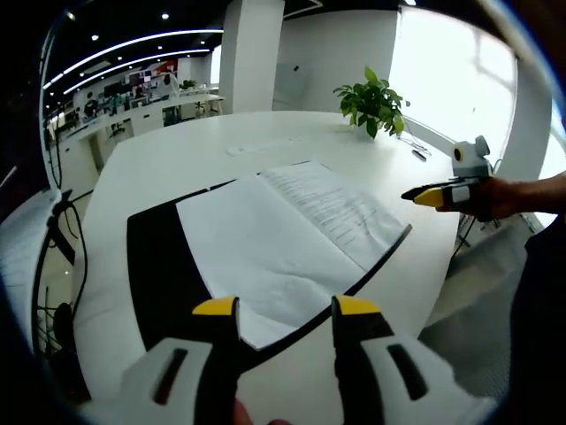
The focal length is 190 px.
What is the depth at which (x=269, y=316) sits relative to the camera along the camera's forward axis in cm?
18.5

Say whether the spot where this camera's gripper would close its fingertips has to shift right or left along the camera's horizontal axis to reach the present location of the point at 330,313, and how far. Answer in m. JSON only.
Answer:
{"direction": "right", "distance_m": 0.050}

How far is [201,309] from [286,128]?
0.800m

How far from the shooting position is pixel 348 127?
97.8 centimetres

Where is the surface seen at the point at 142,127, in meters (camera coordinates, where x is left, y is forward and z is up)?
(1.612, 1.486, 0.959)

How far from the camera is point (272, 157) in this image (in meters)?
0.506

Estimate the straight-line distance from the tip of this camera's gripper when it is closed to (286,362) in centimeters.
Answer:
10.2

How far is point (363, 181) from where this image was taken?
0.454 m

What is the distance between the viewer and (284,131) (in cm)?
72.6

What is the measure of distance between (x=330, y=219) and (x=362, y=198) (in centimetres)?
11.2

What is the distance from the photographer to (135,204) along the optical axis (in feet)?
0.987

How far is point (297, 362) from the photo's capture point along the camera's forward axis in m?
0.148

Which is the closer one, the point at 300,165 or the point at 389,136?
the point at 300,165

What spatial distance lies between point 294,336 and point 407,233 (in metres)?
0.295

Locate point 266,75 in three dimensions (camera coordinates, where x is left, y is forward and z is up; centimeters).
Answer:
(29.2, 233.6, 214.4)

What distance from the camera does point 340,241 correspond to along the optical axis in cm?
27.6

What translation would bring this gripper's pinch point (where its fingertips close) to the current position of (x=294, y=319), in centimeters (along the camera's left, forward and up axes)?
(-0.7, 7.0, -6.1)

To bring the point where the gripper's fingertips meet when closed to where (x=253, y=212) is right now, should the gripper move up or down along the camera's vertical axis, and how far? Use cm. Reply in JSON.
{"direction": "up", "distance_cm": 6.0}

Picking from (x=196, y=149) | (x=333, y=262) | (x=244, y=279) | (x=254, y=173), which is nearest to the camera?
(x=244, y=279)

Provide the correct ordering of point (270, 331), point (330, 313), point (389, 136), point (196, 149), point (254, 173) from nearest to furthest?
point (270, 331), point (330, 313), point (254, 173), point (196, 149), point (389, 136)

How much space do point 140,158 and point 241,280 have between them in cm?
57.2

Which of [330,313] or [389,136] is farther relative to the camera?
[389,136]

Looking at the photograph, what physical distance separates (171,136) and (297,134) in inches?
21.00

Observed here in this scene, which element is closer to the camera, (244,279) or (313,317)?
(313,317)

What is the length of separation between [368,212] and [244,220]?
0.230 meters

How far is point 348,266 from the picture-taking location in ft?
0.790

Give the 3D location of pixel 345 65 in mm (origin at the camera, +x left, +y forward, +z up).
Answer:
(-885, 2011, 2162)
